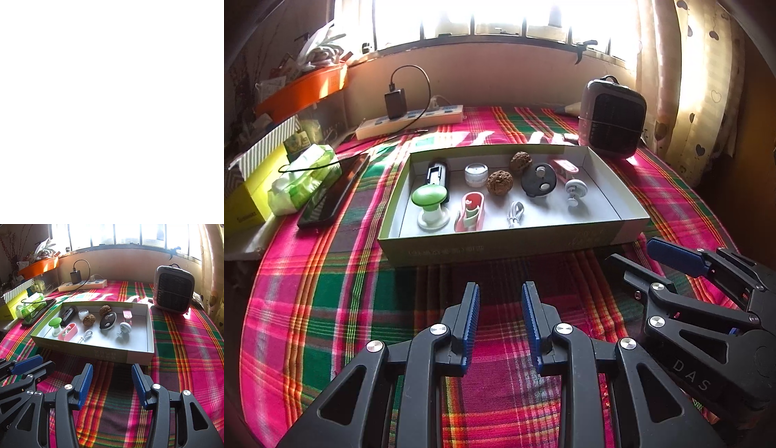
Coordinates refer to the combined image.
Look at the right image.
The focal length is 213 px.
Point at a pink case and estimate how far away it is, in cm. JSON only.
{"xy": [471, 210], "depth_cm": 19.3}
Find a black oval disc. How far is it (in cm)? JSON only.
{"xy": [539, 180], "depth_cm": 22.6}
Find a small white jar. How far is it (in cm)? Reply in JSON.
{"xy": [476, 174], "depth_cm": 23.0}
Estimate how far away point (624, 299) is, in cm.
15.2
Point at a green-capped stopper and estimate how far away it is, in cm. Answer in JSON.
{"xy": [430, 198], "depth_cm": 17.7}
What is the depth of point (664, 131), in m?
0.363
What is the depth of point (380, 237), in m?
0.141
